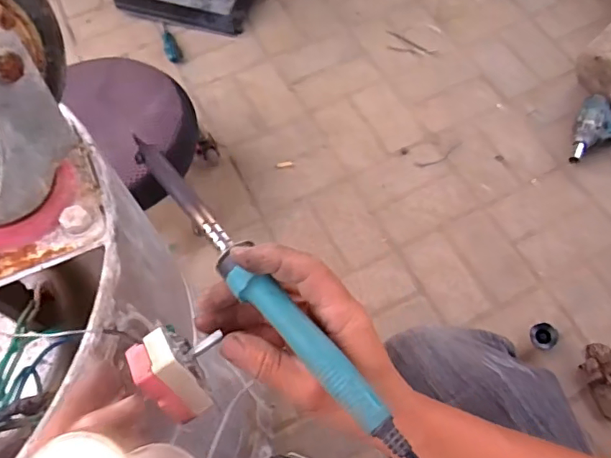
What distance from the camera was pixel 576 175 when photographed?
0.919m

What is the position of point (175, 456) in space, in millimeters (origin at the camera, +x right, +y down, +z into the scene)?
(-57, 102, 215)

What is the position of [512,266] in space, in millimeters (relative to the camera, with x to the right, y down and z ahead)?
(385, 70, 861)

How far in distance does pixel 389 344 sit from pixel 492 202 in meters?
0.511

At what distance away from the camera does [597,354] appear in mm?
720

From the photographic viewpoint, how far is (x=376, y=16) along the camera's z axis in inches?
48.02

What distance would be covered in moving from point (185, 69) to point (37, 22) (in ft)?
3.203

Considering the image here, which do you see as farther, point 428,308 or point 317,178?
point 317,178

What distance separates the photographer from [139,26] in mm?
1372

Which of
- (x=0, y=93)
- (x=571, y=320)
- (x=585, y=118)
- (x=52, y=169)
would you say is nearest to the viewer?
(x=0, y=93)

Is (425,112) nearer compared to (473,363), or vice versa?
(473,363)

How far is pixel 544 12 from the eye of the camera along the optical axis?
3.822ft

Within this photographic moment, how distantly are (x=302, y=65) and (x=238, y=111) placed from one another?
181 millimetres

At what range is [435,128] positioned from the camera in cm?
104.7

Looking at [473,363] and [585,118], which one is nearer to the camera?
[473,363]

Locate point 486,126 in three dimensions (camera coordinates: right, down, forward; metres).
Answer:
(0.384, -0.210, 1.022)

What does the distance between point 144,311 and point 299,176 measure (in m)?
0.726

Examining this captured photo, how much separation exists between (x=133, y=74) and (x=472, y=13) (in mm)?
748

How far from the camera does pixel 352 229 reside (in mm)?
976

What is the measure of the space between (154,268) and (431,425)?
0.720 feet

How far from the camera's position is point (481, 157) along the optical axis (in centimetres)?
99.4

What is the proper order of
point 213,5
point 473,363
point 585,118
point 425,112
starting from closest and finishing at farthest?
point 473,363
point 585,118
point 425,112
point 213,5

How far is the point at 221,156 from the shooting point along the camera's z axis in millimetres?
1090
